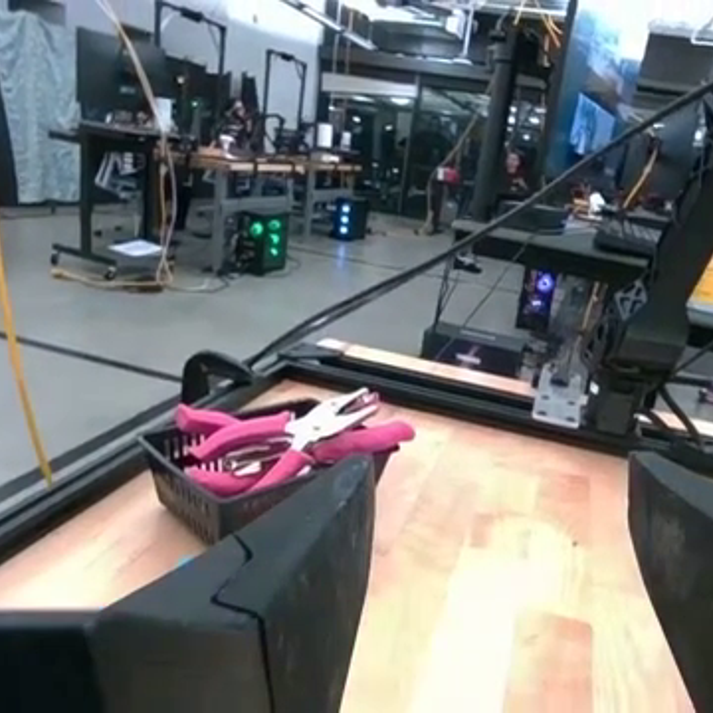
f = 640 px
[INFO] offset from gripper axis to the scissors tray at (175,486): Left: 184 mm; down: 164 mm
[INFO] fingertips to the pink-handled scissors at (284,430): 364 mm
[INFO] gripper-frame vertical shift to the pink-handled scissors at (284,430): Down: 144 mm
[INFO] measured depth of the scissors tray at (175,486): 420 mm
